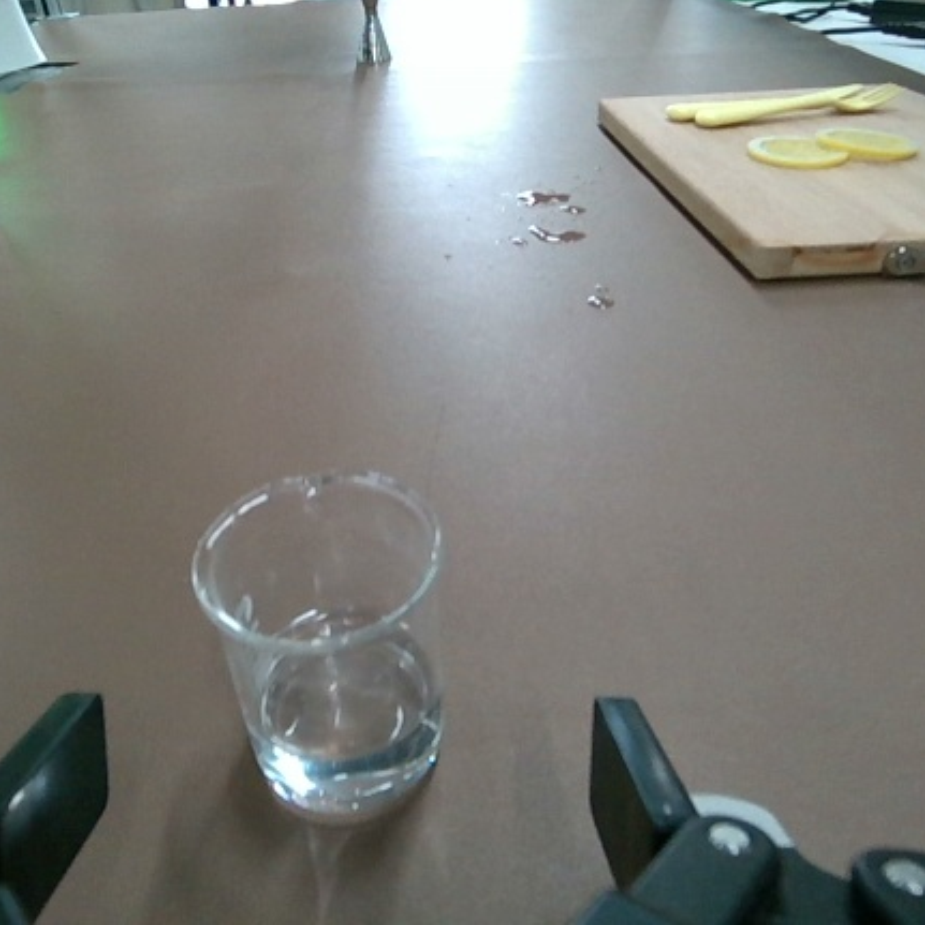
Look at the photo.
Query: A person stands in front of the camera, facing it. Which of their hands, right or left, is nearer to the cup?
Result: right
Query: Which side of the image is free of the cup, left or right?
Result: right
